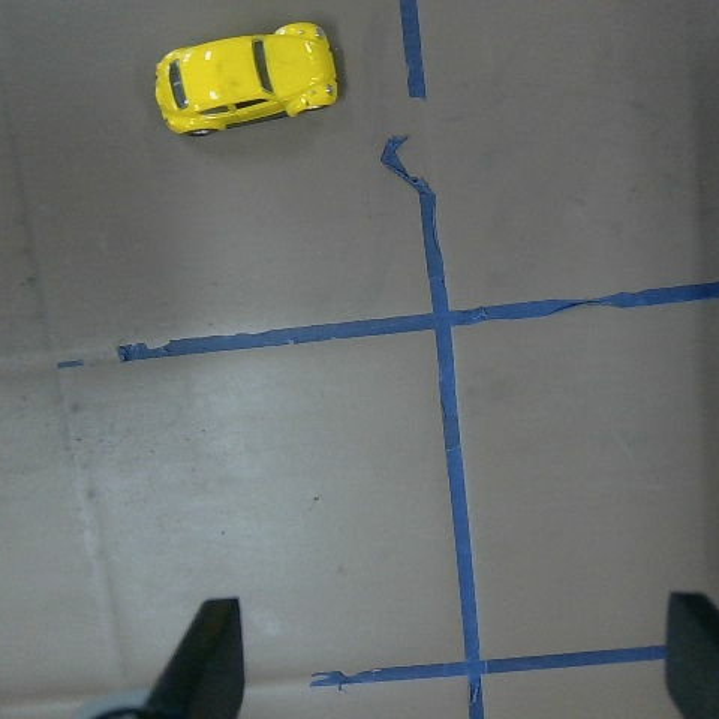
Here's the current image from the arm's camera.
Along the camera's viewing axis, the car is 0.386 m out.
In real life, the car is about 0.105 m long.
